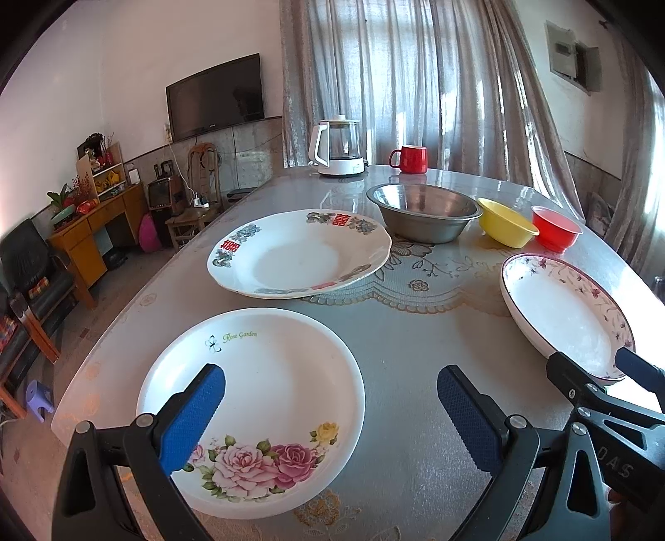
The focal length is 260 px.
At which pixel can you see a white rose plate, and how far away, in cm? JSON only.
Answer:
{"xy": [265, 374], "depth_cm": 17.2}

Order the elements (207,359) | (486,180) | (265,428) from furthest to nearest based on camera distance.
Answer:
(486,180), (207,359), (265,428)

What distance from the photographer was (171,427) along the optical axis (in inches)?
2.37

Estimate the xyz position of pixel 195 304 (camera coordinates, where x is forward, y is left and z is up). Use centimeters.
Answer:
(25.0, 14.6, -1.6)

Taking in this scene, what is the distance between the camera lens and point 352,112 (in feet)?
4.95

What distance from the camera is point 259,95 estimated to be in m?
1.51

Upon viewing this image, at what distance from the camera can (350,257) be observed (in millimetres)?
284

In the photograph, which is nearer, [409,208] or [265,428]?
[265,428]

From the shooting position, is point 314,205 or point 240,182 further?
point 240,182

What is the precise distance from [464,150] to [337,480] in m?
2.02

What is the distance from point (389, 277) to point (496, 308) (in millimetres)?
121

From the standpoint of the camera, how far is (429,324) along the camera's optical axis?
0.21m

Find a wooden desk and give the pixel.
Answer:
(96, 224)

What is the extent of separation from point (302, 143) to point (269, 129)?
320 millimetres

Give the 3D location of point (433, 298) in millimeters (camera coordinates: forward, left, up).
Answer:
(238, -102, -8)

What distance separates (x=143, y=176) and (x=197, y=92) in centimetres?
111.5

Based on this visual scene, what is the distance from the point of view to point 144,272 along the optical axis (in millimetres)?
1871

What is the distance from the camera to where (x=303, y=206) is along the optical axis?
1.539 ft

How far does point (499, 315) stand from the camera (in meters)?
0.21
